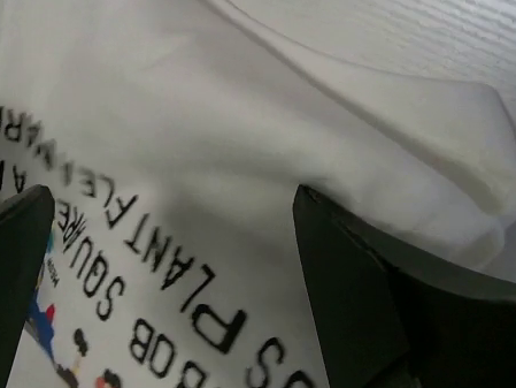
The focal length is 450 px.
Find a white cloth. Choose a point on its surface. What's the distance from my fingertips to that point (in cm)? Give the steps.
Where the fingertips would meet: at (173, 195), depth ≈ 14.9 cm
White cloth: at (187, 118), depth ≈ 18.1 cm
Ahead = object depth − fingertip depth = 18.1 − 14.9 = 3.2 cm
Right of the fingertips ≈ 0.5 cm
Down from the fingertips ≈ -2.7 cm
Straight-line distance = √(ahead² + right² + down²) = √(3.2² + 0.5² + (-2.7)²) = 4.2 cm
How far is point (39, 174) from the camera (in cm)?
27.1
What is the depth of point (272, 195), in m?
0.166
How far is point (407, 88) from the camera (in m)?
0.158
